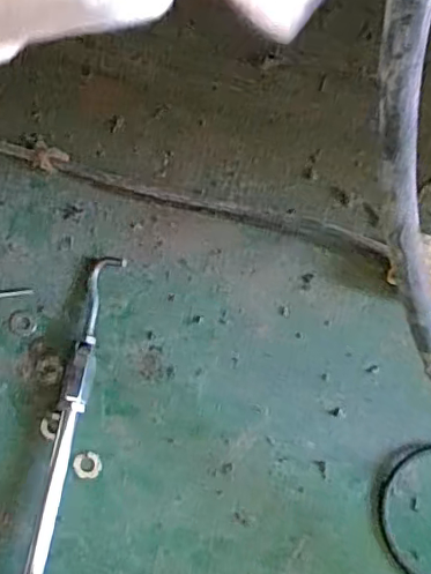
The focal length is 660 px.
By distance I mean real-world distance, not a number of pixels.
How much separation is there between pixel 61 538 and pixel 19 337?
0.593 ft

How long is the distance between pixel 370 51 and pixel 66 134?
345mm

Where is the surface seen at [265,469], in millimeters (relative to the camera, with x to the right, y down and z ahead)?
(41, 159, 582)

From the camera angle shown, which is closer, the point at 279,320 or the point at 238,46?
the point at 279,320

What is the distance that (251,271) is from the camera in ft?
2.128

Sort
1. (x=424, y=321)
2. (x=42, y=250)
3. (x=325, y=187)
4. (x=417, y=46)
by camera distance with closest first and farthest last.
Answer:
1. (x=417, y=46)
2. (x=424, y=321)
3. (x=42, y=250)
4. (x=325, y=187)

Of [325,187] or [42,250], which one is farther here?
[325,187]

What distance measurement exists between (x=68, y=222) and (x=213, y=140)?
0.178 metres

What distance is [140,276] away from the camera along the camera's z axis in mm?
634

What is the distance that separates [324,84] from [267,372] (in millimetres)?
327

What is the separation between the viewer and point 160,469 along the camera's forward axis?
22.54 inches

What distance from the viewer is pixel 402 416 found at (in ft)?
2.014

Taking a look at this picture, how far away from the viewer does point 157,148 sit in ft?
2.239

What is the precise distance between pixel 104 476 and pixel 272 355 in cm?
18.8

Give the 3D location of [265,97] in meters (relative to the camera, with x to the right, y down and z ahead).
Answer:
(0.050, -0.204, 0.726)

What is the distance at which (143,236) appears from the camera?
2.117 ft

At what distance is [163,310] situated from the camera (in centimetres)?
62.4

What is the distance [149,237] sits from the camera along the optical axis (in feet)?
2.119

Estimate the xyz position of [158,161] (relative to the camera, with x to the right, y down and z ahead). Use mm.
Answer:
(-60, -129, 675)

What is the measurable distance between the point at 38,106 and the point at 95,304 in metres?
0.232

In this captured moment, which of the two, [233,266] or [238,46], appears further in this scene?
[238,46]

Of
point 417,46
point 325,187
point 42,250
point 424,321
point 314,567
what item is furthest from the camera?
point 325,187

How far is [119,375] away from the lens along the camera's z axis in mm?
593
